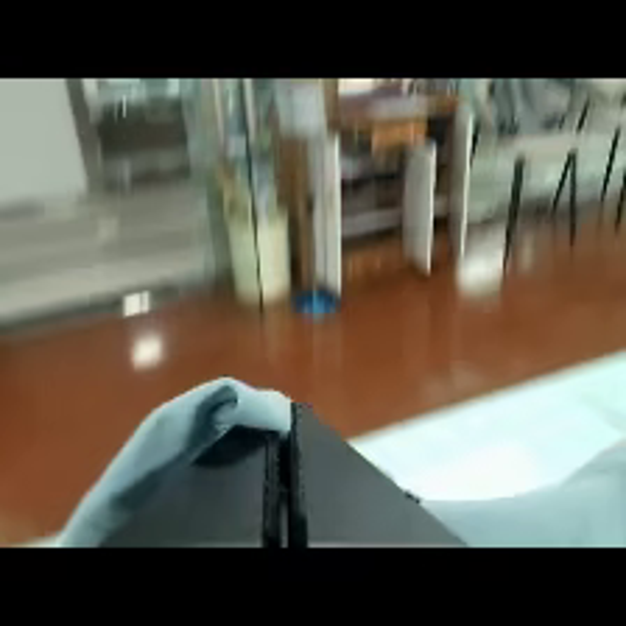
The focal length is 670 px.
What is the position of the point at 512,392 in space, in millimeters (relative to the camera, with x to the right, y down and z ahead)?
(408, 127, 1239)

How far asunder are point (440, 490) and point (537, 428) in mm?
222

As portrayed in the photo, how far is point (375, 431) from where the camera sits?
1151mm

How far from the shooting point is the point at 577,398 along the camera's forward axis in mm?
1155

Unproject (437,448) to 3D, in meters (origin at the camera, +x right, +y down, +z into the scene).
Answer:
(0.230, 0.198, 1.063)

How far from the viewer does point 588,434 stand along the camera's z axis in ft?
3.52

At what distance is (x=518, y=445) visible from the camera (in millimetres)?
1060

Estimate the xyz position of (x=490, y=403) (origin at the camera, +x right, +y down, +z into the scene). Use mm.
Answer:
(358, 144, 1210)

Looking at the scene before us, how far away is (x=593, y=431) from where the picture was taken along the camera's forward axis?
3.539ft

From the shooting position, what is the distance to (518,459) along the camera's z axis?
1033mm

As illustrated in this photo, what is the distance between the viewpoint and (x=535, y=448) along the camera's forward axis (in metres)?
1.05

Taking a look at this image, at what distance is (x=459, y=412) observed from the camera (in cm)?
119.4

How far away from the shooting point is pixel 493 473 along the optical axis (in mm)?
1009
